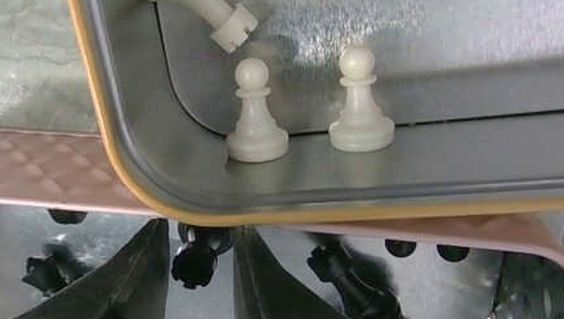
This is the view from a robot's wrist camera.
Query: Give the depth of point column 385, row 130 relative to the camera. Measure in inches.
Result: 5.5 inches.
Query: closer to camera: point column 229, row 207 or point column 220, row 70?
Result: Point column 229, row 207.
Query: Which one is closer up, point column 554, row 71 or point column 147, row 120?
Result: Point column 147, row 120.
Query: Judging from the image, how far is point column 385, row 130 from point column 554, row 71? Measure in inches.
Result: 1.8 inches.
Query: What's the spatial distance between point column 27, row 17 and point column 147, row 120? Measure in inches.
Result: 2.5 inches.
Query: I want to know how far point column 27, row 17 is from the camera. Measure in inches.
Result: 6.0 inches.
